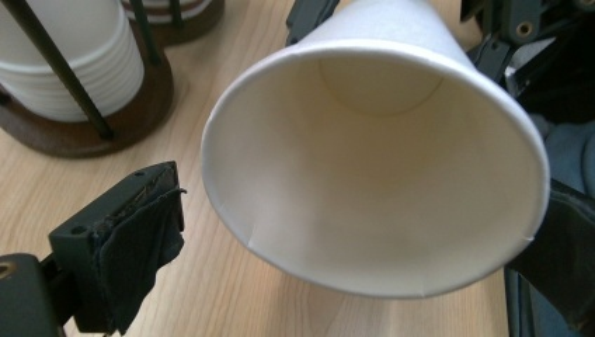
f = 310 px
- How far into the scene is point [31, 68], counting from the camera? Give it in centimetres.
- I'd estimate 14.6 cm.
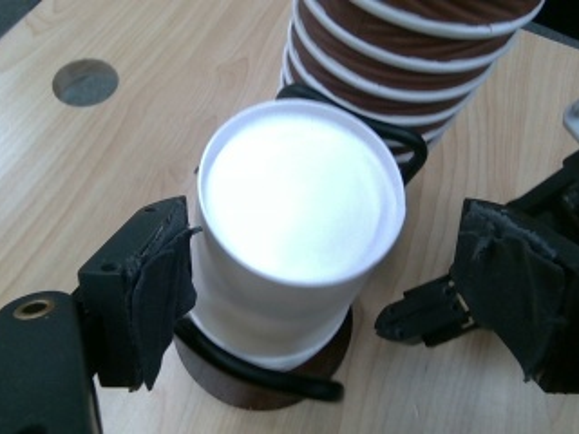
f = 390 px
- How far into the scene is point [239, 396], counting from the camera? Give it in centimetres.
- I'd estimate 21.4 cm.
